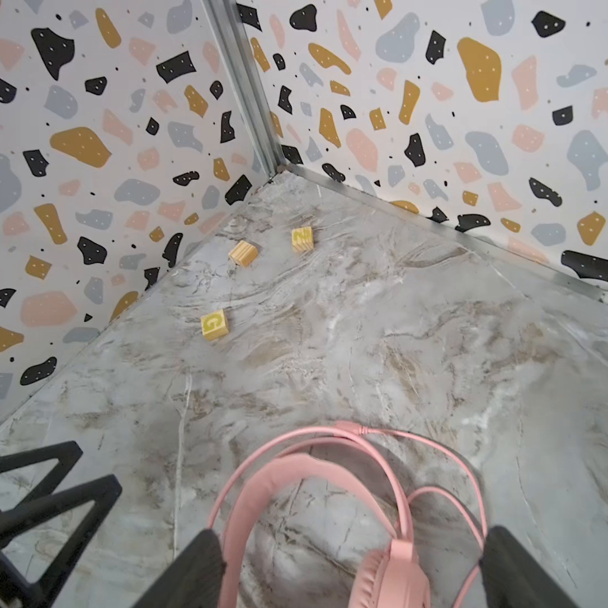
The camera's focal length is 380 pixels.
> What's the spacing between the jaw tips and the headband at (x=290, y=471) in millimetres?
~282 mm
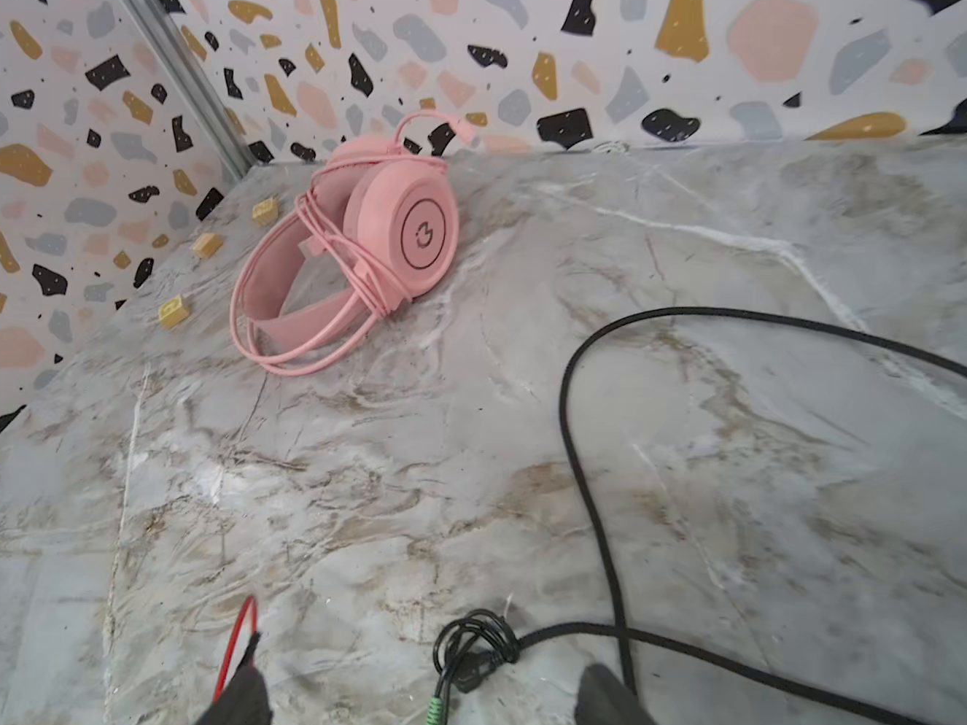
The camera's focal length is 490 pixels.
> What's the spacing between the jaw tips and the pink headphones at (x=377, y=242) in millimetres?
~328 mm
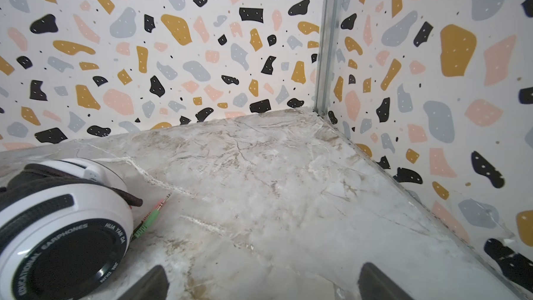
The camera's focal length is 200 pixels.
> What's the spacing between the jaw tips and the green jack plug at (x=146, y=221) in millimetres?
~197 mm
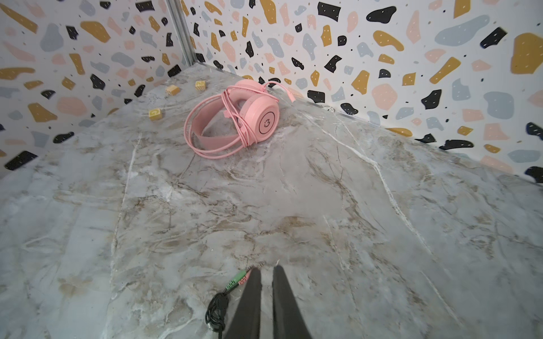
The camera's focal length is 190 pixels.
> What's the spacing between the jaw tips and the pink headset at (x=235, y=117) in millimetres?
~364 mm
